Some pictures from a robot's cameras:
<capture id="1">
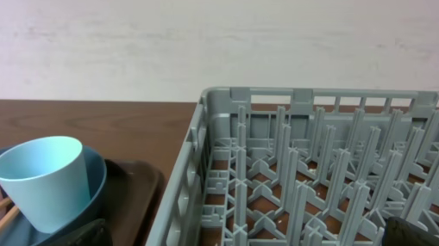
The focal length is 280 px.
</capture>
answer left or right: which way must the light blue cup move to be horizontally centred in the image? right
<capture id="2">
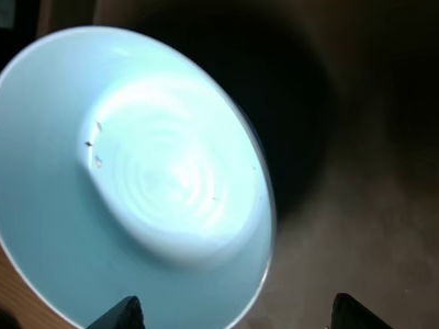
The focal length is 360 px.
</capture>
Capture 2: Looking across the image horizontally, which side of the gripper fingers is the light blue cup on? left
